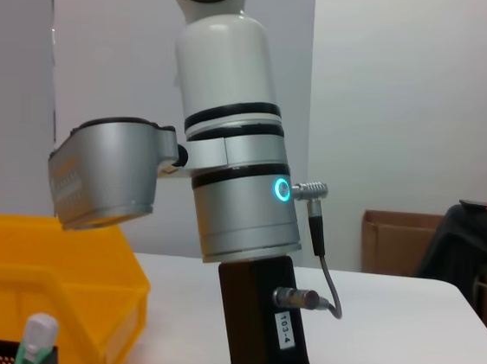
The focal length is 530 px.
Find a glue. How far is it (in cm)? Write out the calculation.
Pixel: (35, 339)
Opposite edges: (22, 339), (53, 349)
Span in the image = sqrt((53 - 22)**2 + (349 - 339)**2) = 33 px
True span ~ 1.6 cm
Distance from the camera = focal length * true span / span in the image = 530 * 1.6 / 33 = 25.7 cm
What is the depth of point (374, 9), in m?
2.47
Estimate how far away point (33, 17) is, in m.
0.75
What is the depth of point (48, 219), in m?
0.51
